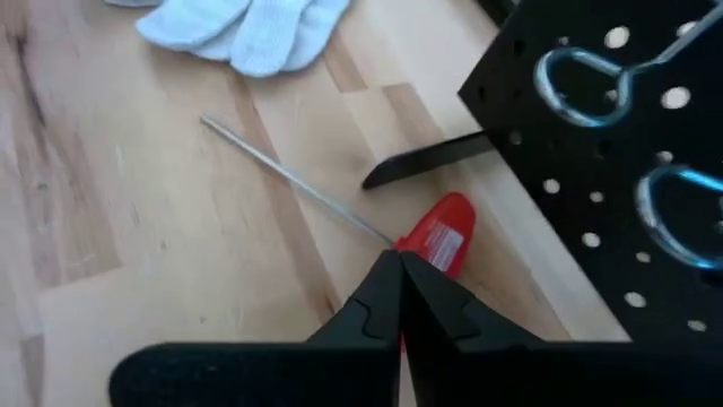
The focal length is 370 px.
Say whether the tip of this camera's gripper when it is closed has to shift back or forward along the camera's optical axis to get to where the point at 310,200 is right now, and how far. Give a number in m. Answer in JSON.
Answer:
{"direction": "forward", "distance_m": 0.041}

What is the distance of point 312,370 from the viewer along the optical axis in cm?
3.5

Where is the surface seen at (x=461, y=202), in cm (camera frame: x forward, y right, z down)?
(16.0, 4.2, -0.1)

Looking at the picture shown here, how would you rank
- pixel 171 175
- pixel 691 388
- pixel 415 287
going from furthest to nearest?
1. pixel 171 175
2. pixel 415 287
3. pixel 691 388

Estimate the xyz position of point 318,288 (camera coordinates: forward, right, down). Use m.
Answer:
(0.135, -0.018, 0.031)

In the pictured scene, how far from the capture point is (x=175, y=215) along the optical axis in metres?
0.132

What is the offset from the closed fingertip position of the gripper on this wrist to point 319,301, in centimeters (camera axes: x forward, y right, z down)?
(2.4, -2.7, 1.7)

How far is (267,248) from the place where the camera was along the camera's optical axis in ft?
0.448

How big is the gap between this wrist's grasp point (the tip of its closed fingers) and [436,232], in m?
0.043

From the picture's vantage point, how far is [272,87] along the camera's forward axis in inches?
6.72

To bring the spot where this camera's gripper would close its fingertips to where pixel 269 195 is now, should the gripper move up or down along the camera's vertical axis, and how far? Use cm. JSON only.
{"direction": "up", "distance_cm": 2.2}

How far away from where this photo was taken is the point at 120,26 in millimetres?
162

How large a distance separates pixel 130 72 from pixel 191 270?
0.092m

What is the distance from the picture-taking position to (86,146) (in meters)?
0.134

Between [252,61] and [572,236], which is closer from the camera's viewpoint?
[572,236]

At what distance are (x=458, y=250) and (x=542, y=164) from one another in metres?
0.049

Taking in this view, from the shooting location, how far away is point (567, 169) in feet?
0.457

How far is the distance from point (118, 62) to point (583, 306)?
0.756 feet

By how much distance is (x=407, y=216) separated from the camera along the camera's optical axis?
0.160 m

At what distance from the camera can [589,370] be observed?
0.035m

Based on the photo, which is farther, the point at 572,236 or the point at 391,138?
the point at 391,138

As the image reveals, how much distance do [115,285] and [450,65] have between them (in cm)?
19.5

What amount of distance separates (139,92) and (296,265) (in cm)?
9.8

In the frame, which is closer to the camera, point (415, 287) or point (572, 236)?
point (415, 287)

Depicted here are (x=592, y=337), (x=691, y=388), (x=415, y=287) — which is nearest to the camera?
(x=691, y=388)

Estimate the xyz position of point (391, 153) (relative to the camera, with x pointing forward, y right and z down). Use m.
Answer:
(0.173, 0.012, -0.024)

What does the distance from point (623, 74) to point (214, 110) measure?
0.501 feet
